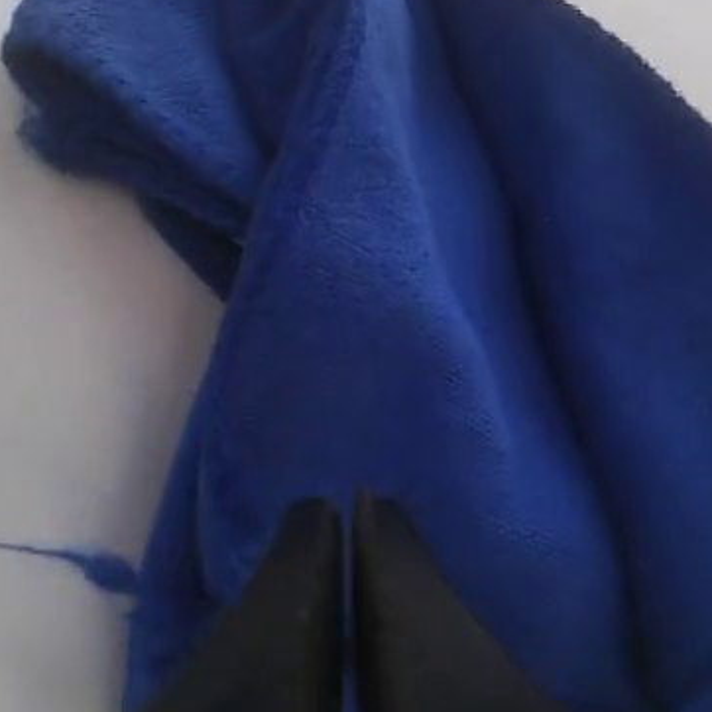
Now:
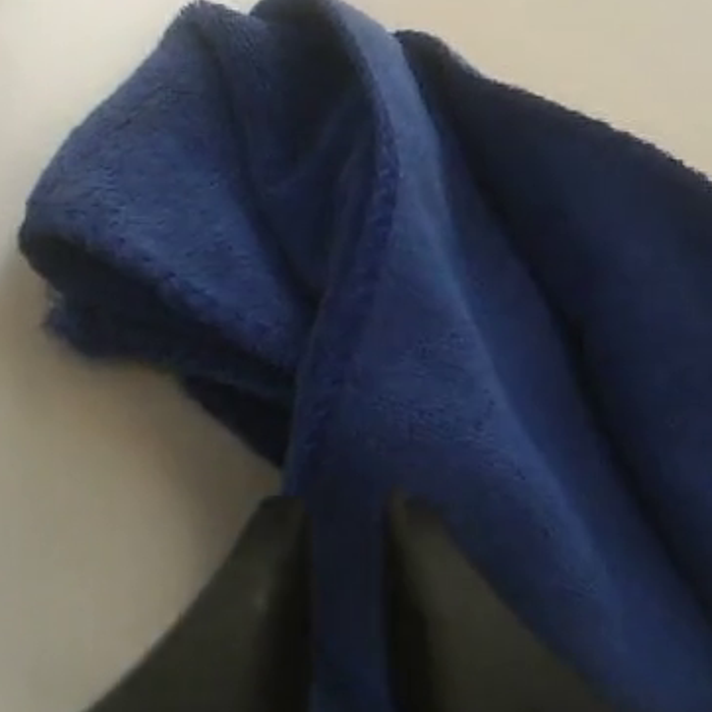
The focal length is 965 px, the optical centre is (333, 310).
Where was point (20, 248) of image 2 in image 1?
[3, 58]
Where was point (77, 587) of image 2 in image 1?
[31, 370]
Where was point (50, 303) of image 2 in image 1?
[27, 113]
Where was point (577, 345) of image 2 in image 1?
[511, 225]
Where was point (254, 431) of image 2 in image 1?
[206, 261]
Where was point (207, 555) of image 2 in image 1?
[151, 362]
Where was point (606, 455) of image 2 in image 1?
[523, 326]
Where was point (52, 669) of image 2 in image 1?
[2, 435]
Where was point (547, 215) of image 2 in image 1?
[500, 100]
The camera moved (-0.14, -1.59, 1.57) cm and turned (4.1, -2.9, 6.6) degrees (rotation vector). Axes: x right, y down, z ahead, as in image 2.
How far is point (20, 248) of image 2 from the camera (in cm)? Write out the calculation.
In image 1: (3, 58)
Lens distortion: small
Corrected for the turn = (3, 58) rotated by (-4.1, 2.9, -6.6) degrees = (39, 169)
Disparity in y = 169 - 248 = -79 px
Pixels from centre = 169 - 310 = -141 px
Depth = (focal length · move down - pixels from centre · move ahead) / disparity = (965 · (-1.59) - (-141) · 1.57) / (-79) = (-1534.35 - (-221.37)) / (-79) = -1312.98 / (-79) = 16.6 cm
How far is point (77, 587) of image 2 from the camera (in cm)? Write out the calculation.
In image 1: (31, 370)
Lens distortion: small
Corrected for the turn = (31, 370) rotated by (-4.1, 2.9, -6.6) degrees = (94, 470)
Disparity in y = 470 - 587 = -117 px
Pixels from centre = 470 - 310 = 160 px
Depth = (focal length · move down - pixels from centre · move ahead) / disparity = (965 · (-1.59) - 160 · 1.57) / (-117) = (-1534.35 - 251.2) / (-117) = -1785.55 / (-117) = 15.3 cm
